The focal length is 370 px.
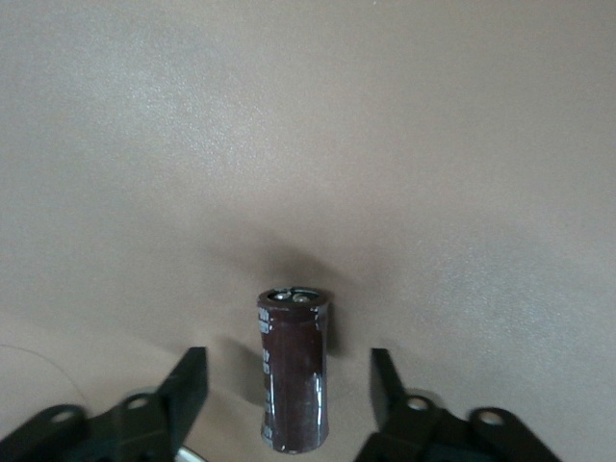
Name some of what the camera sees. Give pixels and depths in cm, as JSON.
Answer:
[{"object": "upright capacitor", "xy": [294, 380], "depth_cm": 14.4}]

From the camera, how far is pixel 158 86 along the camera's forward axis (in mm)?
158

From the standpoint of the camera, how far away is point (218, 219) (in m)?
0.165

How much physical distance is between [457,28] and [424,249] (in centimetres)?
9.4

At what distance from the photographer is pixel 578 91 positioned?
0.158 meters

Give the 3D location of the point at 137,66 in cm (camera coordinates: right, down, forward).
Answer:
(-7.4, -7.1, 15.7)

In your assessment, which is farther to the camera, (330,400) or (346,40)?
(330,400)

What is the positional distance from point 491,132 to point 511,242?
0.162 feet

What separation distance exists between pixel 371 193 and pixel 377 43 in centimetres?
6.3

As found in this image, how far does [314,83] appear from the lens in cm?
15.7

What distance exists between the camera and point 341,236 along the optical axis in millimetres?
165

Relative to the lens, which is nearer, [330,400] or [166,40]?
[166,40]

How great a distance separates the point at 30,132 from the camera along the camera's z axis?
0.525 feet

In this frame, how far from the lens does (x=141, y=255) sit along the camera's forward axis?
6.56 inches

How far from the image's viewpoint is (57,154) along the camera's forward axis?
0.529ft

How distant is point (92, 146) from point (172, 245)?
0.055 m

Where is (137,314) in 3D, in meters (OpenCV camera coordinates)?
(-0.080, 0.036, 0.170)
